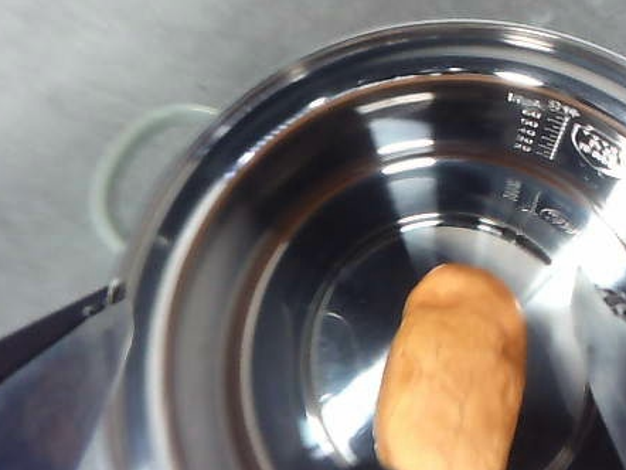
<question>Can you tell which is nearer the fingertips, the oval brown-orange potato or the shiny steel bowl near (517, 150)? Answer in JSON.</question>
<answer>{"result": "oval brown-orange potato"}</answer>
